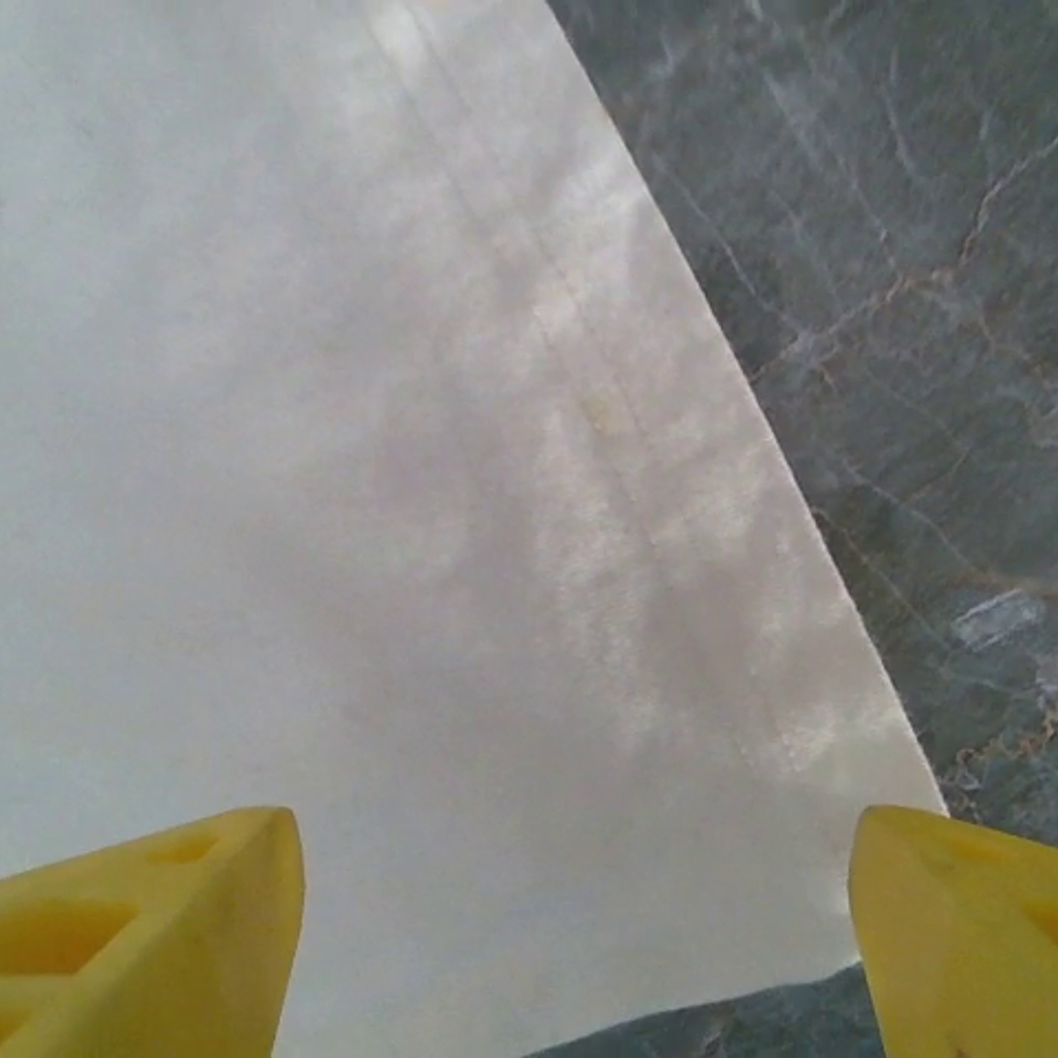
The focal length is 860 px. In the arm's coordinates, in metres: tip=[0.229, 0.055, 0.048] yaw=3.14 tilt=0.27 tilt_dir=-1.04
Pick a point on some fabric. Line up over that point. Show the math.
Fabric: at (322, 463)
Going straight down, the gripper lands at: (611, 701)
Offset right in the image ≈ -0.043 m
Offset up in the image ≈ 0.036 m
Image right, in the arm's axes = (cos(yaw), sin(yaw)) = (cos(3.14), sin(3.14)) = (-1.000, 0.002)
Image up, in the arm's axes = (-sin(yaw), cos(yaw)) = (-0.002, -1.000)
Move = offset right * image right + offset up * image up = -0.043 * (-1.000, 0.002) + 0.036 * (-0.002, -1.000) = (0.043, -0.036) m
Target = tip + move = (0.229, 0.055) + (0.043, -0.036) = (0.272, 0.019) m
Length of the move = sqrt(0.043^2 + (-0.036)^2) = 0.056 m
Lined up to begin with (within 0.02 m)? 0.056 >= 0.02, so no
